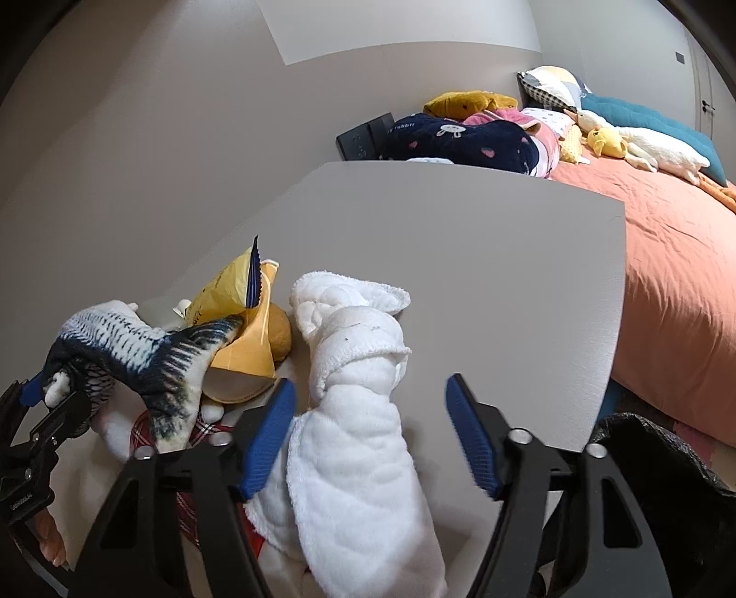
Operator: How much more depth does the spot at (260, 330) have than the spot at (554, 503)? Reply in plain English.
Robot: The distance from the camera to the spot at (260, 330) exceeds that to the spot at (554, 503) by 6.8 cm.
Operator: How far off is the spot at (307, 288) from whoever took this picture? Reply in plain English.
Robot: The spot at (307, 288) sits 19.0 cm from the camera.
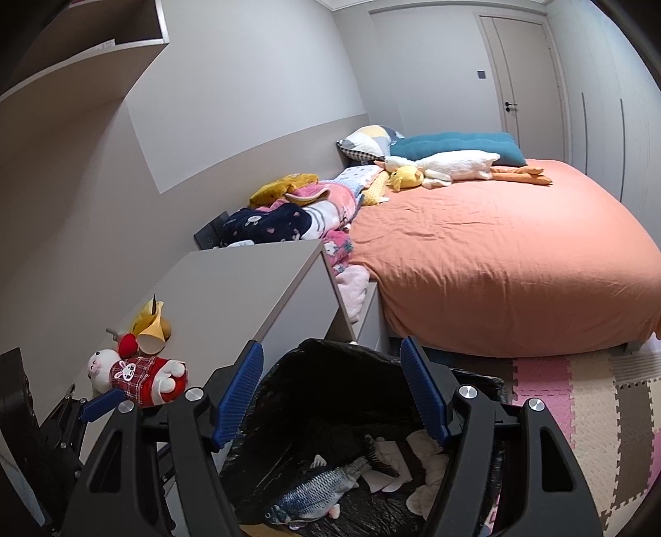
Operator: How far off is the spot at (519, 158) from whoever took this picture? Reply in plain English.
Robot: The spot at (519, 158) sits 128.1 cm from the camera.
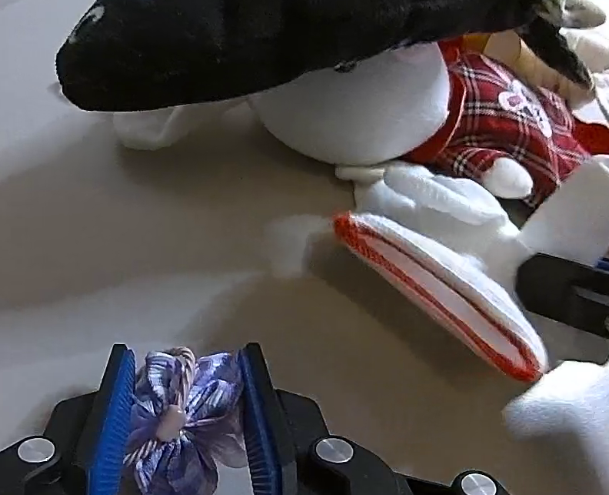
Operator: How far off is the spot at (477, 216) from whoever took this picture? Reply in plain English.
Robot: The spot at (477, 216) sits 14.3 cm from the camera.
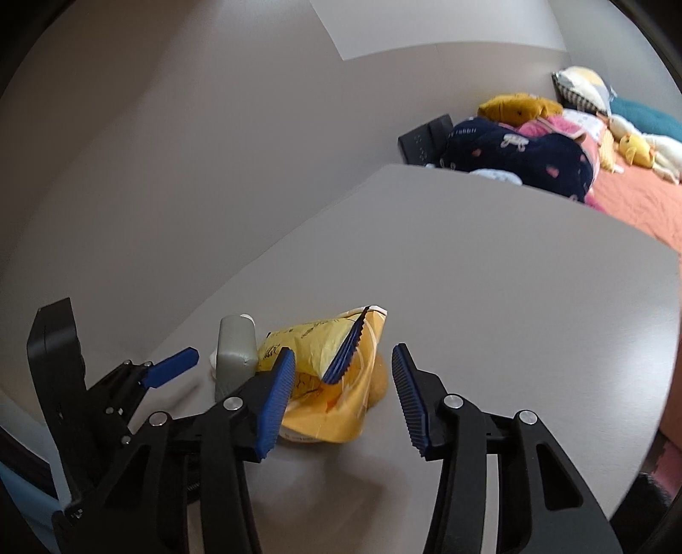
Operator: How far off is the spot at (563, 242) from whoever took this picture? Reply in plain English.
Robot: The spot at (563, 242) sits 17.9 cm from the camera.
